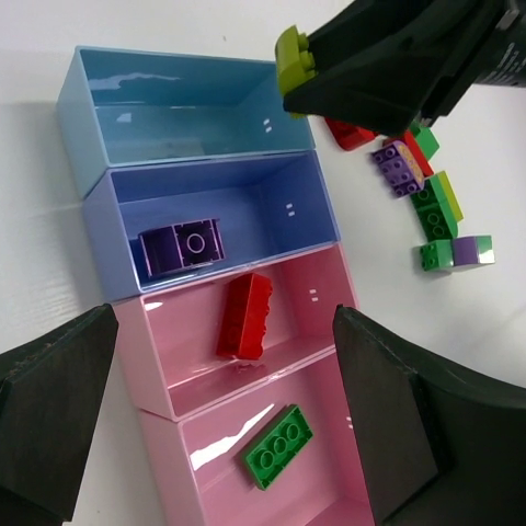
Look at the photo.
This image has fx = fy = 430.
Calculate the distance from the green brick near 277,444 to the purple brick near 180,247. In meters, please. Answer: about 0.180 m
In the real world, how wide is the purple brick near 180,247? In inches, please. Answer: about 1.2 in
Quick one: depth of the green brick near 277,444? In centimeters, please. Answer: about 34.6 cm
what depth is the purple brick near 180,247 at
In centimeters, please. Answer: about 29.9 cm
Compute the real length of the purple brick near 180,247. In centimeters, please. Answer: about 5.4 cm
